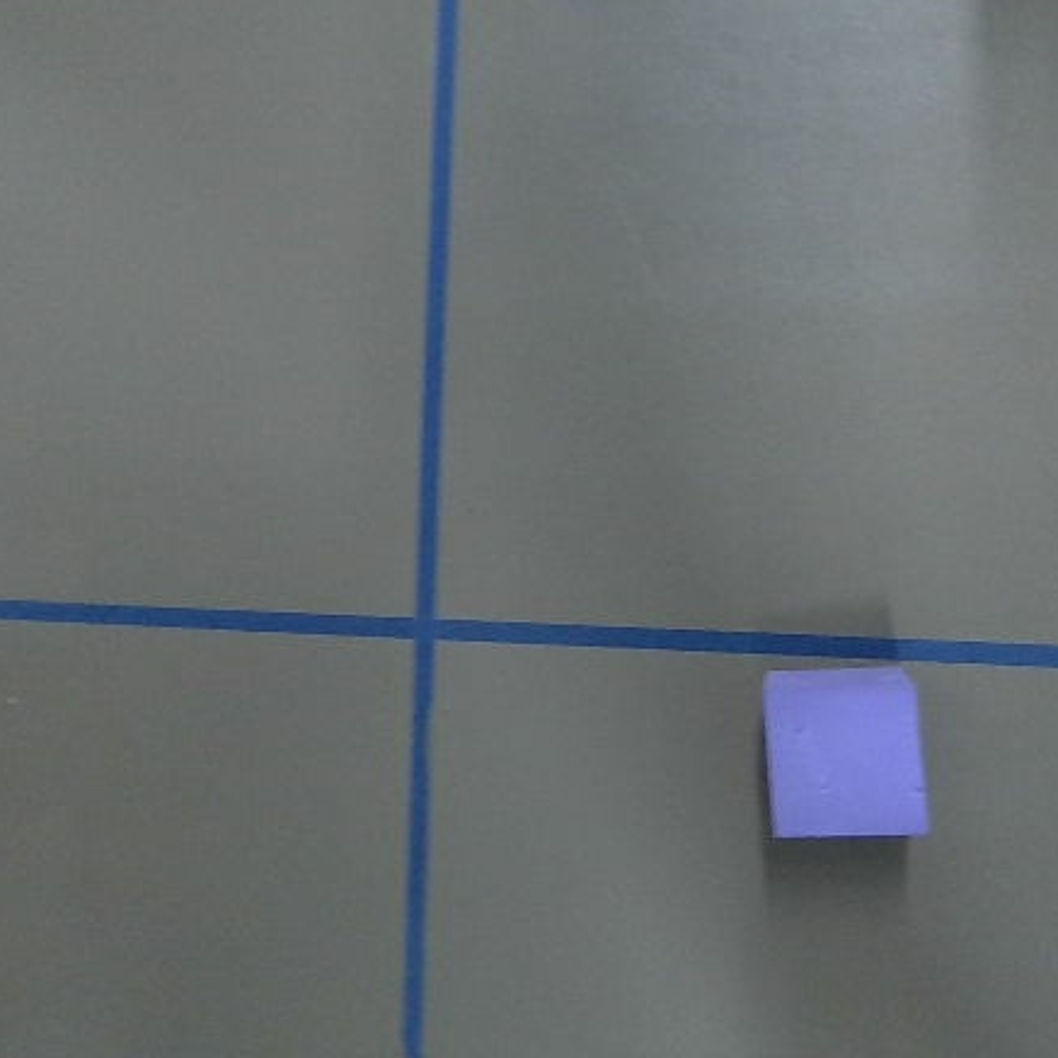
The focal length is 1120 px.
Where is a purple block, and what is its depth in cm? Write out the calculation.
Position in the image: (843, 729)
Opposite edges: (841, 670), (850, 835)
Apparent size = √((850 - 841)² + (835 - 670)²) = 165 px
Real size ≈ 6.4 cm
Distance from the camera = focal length · real size / apparent size = 1120 · 6.4 / 165 = 43.4 cm
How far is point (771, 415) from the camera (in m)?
0.517
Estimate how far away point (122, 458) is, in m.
0.554
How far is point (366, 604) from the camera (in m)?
0.526
